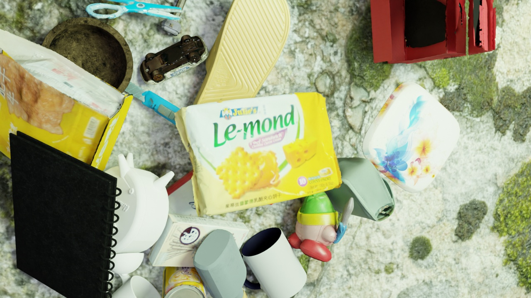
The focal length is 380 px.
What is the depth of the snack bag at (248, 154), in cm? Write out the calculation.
Opposite edges: (190, 161), (331, 131)
True size: about 21.8 cm
Apparent size = sqrt((331 - 190)^2 + (161 - 131)^2) = 144 px
Distance from the camera = focal length * true size / apparent size = 380 * 21.8 / 144 = 57.5 cm
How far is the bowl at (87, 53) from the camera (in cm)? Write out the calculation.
Opposite edges: (49, 31), (130, 79)
True size: about 13.9 cm
Apparent size = sqrt((130 - 49)^2 + (79 - 31)^2) = 94 px
Distance from the camera = focal length * true size / apparent size = 380 * 13.9 / 94 = 56.2 cm
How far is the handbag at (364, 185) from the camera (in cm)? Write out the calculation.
Opposite edges: (325, 192), (391, 192)
True size: about 11.5 cm
Apparent size = 391 - 325 = 66 px
Distance from the camera = focal length * true size / apparent size = 380 * 11.5 / 66 = 66.2 cm
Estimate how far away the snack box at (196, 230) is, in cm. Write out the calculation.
Opposite edges: (149, 260), (248, 229)
True size: about 16.7 cm
Apparent size = sqrt((248 - 149)^2 + (260 - 229)^2) = 104 px
Distance from the camera = focal length * true size / apparent size = 380 * 16.7 / 104 = 61.0 cm
